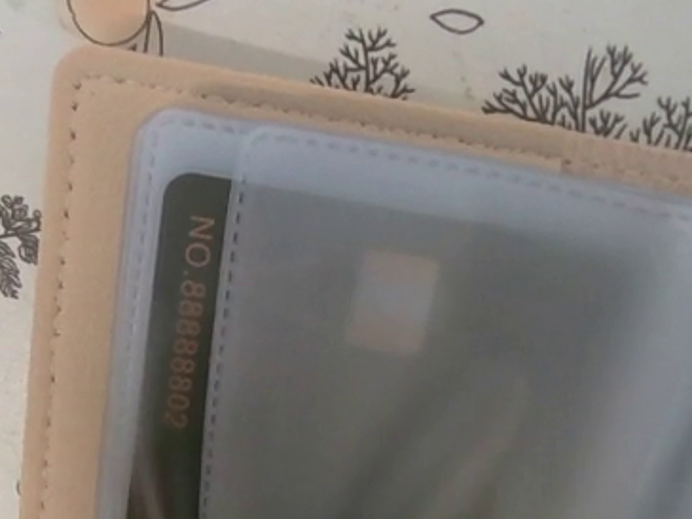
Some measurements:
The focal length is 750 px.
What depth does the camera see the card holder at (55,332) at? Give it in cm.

9.6 centimeters

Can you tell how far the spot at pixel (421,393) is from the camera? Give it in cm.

9.2 centimeters

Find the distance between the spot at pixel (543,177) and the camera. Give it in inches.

3.5 inches

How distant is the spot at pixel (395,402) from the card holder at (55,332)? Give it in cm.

4.5 centimeters

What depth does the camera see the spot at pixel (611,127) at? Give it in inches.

3.5 inches

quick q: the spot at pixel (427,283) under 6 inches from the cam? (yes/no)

yes

